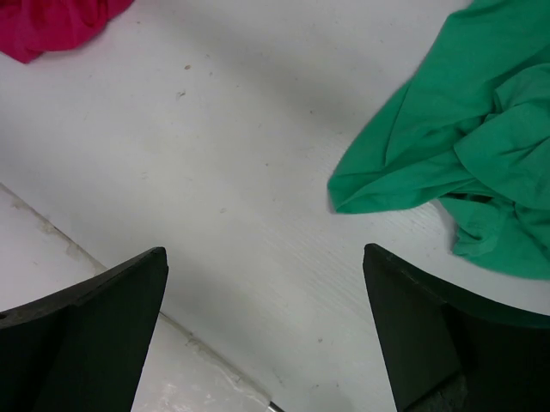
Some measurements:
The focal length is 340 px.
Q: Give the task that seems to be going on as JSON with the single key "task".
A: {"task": "handling pieces of cloth"}
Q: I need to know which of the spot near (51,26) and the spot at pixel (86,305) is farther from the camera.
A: the spot near (51,26)
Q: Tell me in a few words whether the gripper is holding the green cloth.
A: No, it isn't holding it.
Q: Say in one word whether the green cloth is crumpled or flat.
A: Crumpled
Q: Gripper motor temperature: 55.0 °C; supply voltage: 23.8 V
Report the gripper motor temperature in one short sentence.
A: The gripper motor temperature is 55.0 °C.
